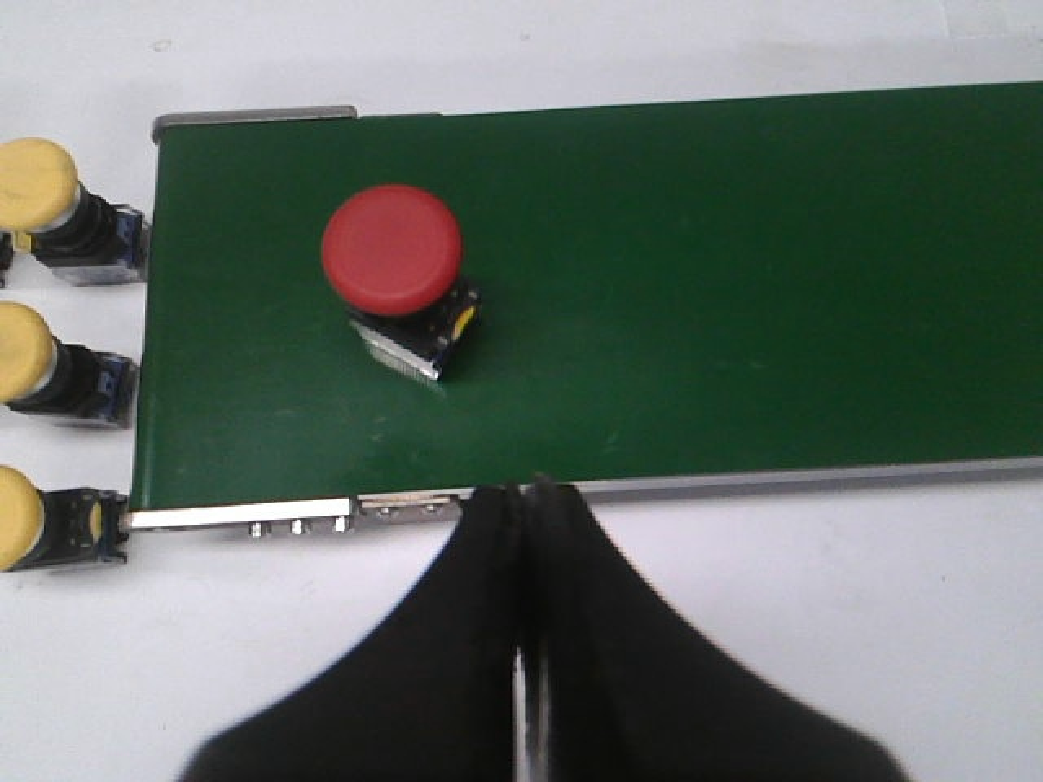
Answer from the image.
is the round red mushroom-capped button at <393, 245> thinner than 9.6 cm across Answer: Yes
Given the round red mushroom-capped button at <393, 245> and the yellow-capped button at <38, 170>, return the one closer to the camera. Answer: The closer one is the round red mushroom-capped button.
